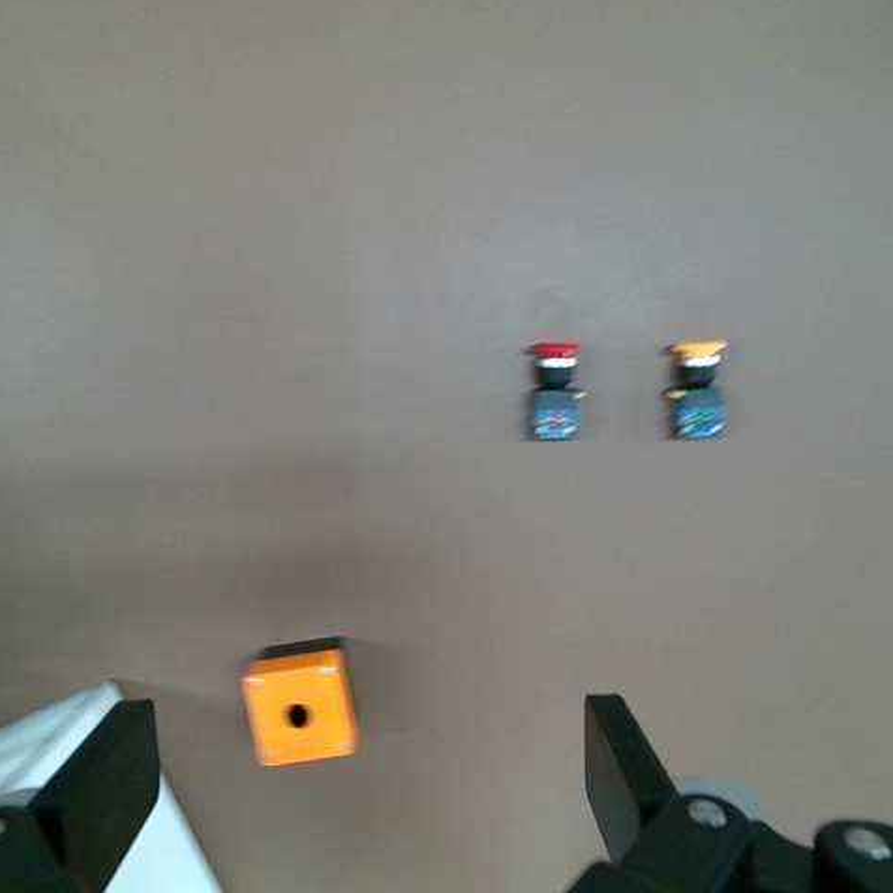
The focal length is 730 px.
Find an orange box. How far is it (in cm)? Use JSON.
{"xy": [295, 685], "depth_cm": 57.9}
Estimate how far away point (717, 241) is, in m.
0.590
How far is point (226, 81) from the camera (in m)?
0.584
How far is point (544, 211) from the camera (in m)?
0.591
